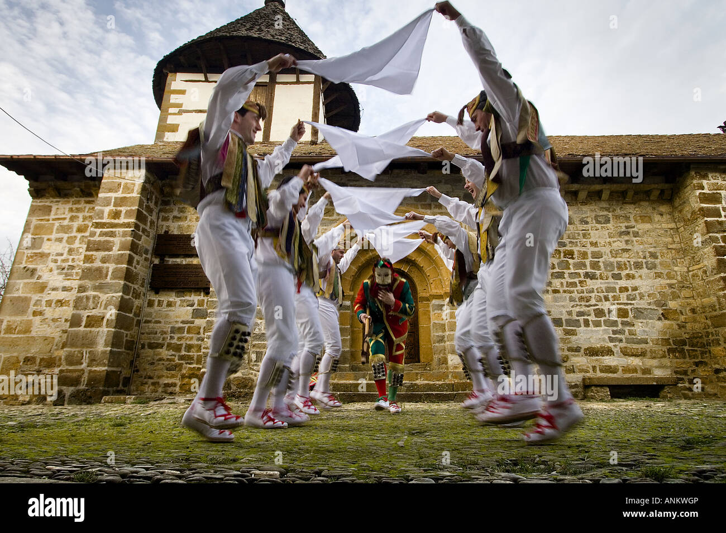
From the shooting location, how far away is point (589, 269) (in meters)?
7.89

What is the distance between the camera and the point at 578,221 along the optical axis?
8.17 m

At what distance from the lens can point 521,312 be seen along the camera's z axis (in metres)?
2.03

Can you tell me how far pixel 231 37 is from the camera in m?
10.2

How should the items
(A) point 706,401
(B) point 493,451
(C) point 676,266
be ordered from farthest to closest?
(C) point 676,266 > (A) point 706,401 > (B) point 493,451

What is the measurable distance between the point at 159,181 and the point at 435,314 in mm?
6563

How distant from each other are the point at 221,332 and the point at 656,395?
838 centimetres

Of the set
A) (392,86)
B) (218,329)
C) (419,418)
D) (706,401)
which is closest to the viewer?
(218,329)

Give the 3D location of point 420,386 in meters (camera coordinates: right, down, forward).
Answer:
(0.98, 2.03, 6.68)

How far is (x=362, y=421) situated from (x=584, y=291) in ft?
19.9

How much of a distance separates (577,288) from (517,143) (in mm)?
6639

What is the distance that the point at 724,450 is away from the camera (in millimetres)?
1927

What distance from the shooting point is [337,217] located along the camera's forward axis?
823cm

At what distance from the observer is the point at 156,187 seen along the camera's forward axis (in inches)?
336

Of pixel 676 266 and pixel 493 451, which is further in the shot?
pixel 676 266

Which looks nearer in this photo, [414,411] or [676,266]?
[414,411]

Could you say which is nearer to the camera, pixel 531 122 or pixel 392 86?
pixel 531 122

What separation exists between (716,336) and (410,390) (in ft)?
19.1

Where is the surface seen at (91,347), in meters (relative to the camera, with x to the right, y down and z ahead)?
(-4.83, 1.45, 7.04)

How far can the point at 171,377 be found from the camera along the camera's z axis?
25.4ft

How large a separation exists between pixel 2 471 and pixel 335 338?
381 cm

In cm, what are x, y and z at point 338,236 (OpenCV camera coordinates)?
(-34, -41, 547)

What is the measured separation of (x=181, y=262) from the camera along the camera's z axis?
27.3 ft
